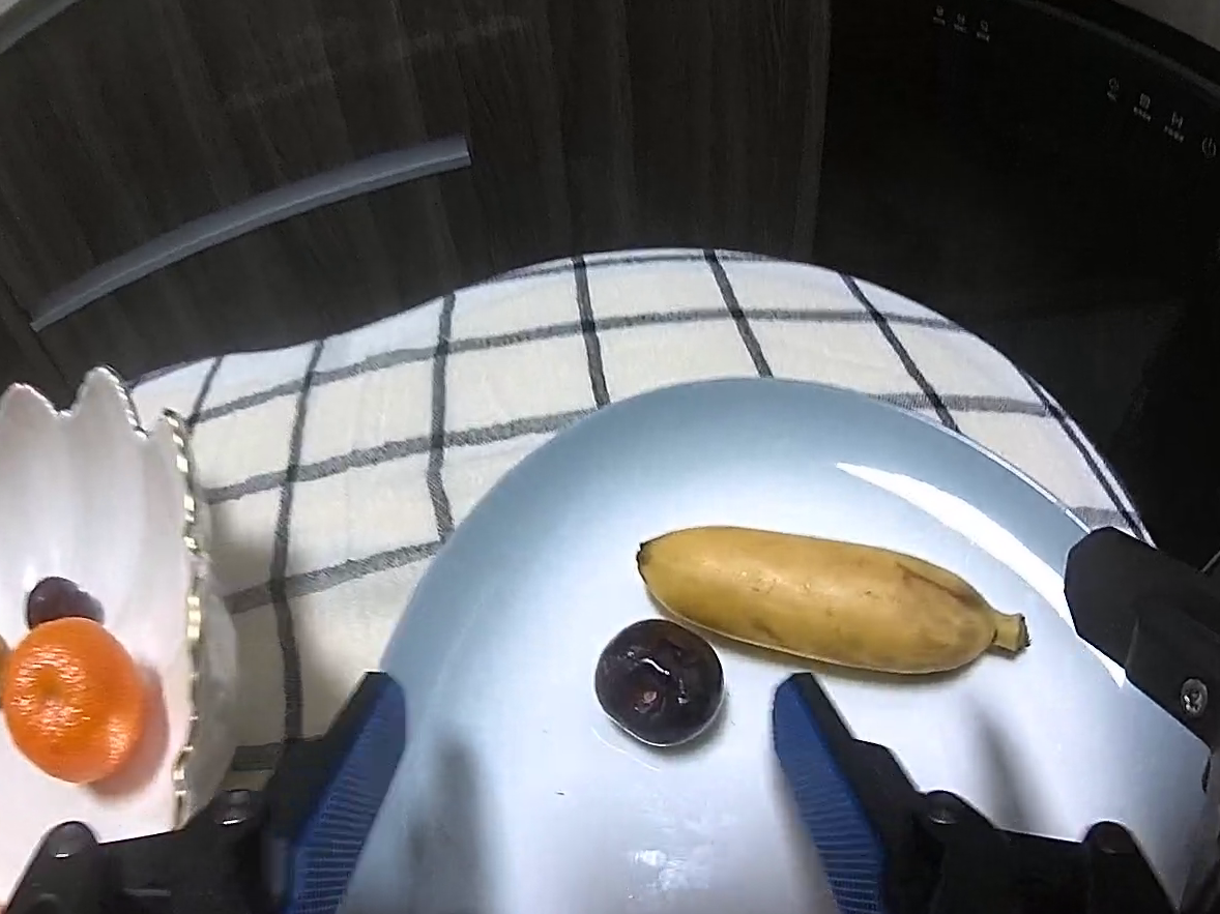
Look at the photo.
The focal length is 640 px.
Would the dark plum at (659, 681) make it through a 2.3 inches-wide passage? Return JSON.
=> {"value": true}
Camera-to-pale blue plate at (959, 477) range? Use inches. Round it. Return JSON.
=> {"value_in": 7}
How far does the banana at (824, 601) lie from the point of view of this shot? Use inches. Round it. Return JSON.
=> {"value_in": 5}
